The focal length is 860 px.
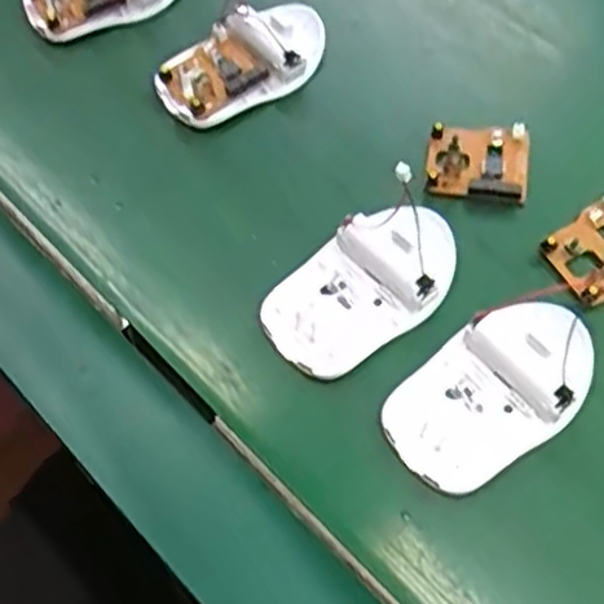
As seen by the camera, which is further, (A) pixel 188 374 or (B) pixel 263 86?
(B) pixel 263 86

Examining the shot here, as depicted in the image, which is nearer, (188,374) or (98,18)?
(188,374)

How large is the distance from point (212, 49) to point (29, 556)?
35.1cm

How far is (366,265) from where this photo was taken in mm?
405

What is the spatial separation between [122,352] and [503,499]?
0.608ft

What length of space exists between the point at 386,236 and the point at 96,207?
0.16 m

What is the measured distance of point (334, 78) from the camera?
48.2cm

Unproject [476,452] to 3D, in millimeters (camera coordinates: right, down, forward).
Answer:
(74, 63, 364)

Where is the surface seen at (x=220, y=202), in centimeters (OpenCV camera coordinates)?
(-4.6, -5.6, 48.3)

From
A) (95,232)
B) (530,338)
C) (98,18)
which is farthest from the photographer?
(98,18)

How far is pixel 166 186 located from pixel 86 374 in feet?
0.41

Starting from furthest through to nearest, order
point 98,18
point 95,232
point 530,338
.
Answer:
point 98,18, point 95,232, point 530,338

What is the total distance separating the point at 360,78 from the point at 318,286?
0.15 meters

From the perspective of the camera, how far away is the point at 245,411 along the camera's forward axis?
385 mm

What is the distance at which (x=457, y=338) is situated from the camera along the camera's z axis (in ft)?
1.27

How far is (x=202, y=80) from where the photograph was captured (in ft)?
1.51

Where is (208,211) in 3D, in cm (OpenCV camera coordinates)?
(-5.2, -5.1, 48.3)

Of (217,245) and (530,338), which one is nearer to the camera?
(530,338)

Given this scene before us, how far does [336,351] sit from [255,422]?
4.8 cm

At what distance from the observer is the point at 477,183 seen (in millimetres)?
427

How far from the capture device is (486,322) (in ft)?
1.23

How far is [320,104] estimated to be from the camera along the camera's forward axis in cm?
48.0

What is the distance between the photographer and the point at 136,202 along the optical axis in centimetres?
45.8
